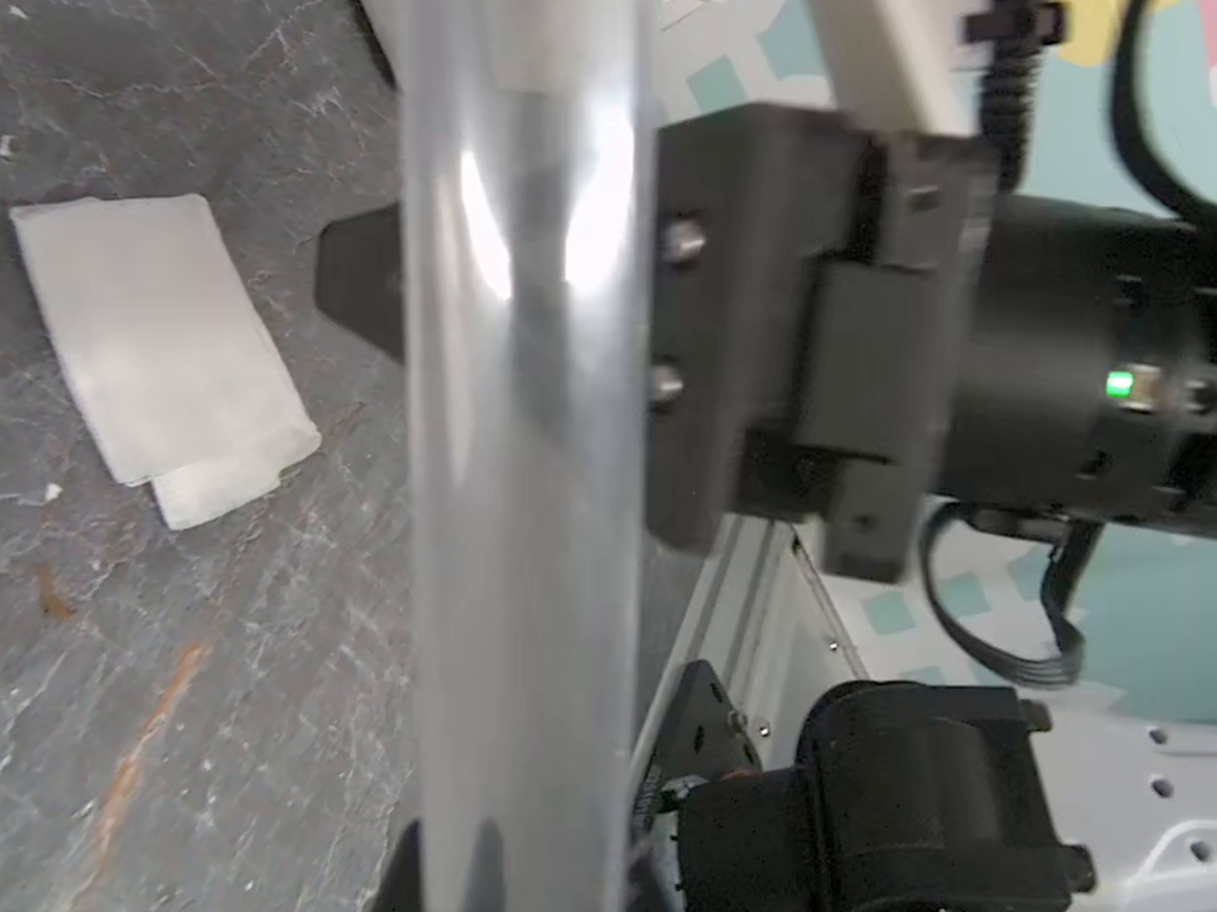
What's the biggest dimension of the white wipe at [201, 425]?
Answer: about 9 cm
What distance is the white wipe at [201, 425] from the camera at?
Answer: about 28 cm
